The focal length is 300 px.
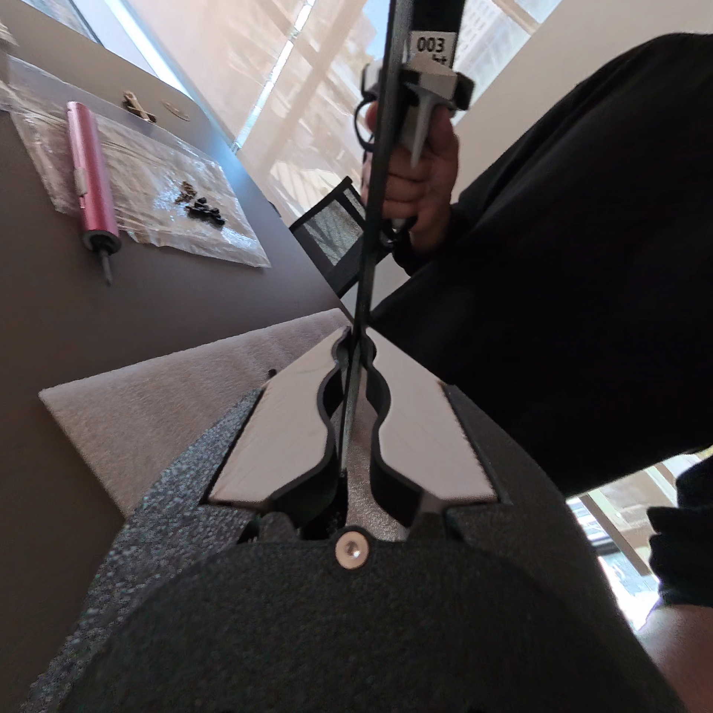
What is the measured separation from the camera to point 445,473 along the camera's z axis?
0.226 feet

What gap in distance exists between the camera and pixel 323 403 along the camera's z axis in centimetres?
9.0

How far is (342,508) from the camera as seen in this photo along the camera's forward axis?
0.201m

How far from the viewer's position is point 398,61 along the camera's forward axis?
0.114 metres

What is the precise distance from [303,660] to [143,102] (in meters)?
0.533

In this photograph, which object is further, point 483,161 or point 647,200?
point 483,161

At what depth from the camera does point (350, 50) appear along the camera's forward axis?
174.1 centimetres

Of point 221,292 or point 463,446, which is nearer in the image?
point 463,446

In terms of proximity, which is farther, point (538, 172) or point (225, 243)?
point (538, 172)

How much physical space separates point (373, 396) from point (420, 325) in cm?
31.4

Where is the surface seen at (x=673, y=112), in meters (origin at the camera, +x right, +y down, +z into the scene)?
(0.285, -0.220, 0.270)

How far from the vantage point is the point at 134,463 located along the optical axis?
0.144 metres

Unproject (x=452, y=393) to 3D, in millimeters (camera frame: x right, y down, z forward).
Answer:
(30, 12, 92)

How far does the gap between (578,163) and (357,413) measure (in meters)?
0.337

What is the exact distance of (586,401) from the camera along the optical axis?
0.982 feet

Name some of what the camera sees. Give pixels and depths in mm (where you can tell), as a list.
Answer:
- pale foam sheet [185, 389]: 183 mm
- tabletop [162, 293]: 215 mm
- thin black plate [376, 193]: 129 mm
- pink screwdriver [90, 169]: 215 mm
- clear plastic bag [162, 200]

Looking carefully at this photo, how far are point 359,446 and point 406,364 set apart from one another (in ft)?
0.547

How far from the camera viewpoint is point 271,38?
1910 millimetres
